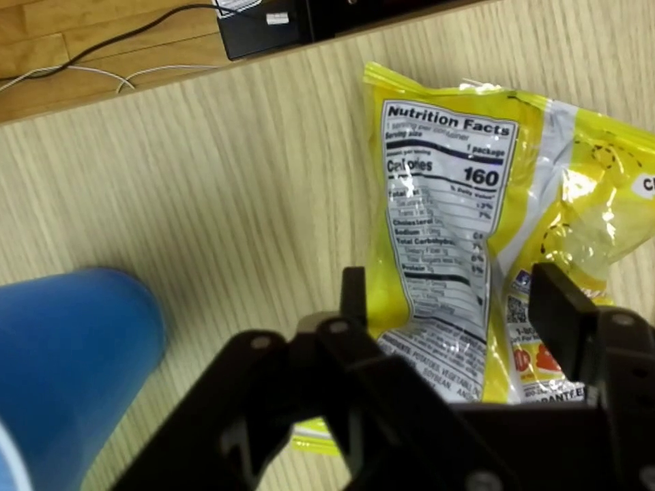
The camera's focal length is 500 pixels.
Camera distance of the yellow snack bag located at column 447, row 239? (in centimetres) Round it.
17
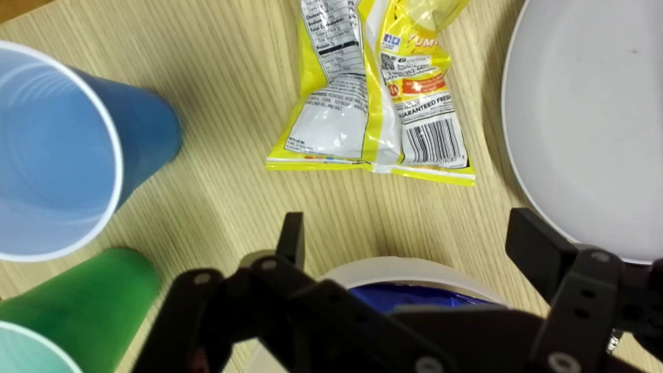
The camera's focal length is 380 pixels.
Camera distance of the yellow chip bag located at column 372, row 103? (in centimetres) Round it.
21
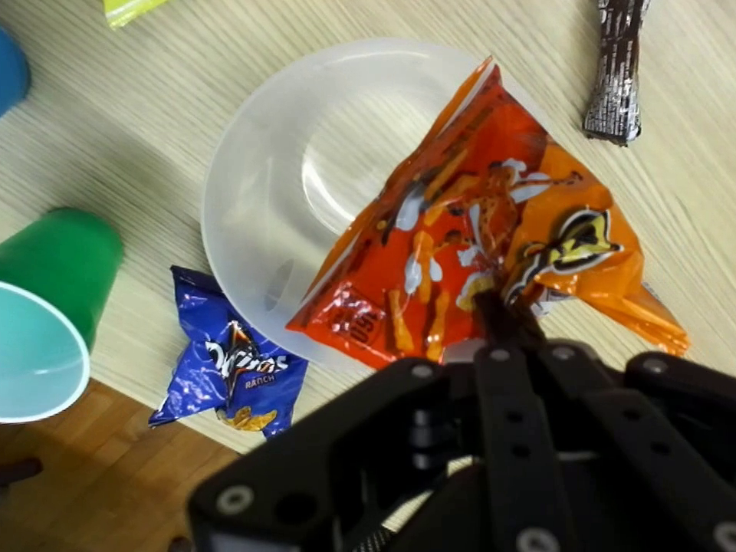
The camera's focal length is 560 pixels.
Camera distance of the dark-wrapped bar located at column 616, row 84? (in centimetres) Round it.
33
